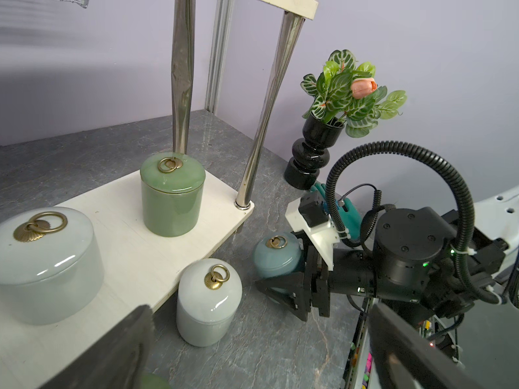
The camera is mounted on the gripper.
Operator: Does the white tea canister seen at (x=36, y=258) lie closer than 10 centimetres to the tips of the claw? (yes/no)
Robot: No
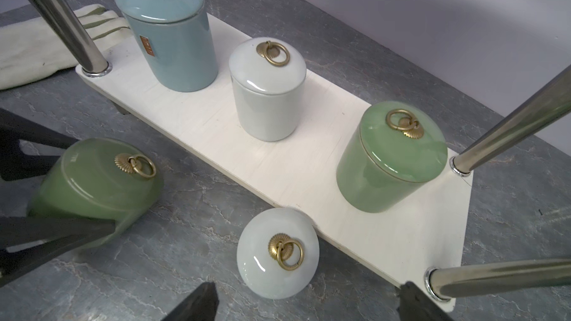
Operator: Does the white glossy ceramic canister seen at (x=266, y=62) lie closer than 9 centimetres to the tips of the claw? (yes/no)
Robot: No
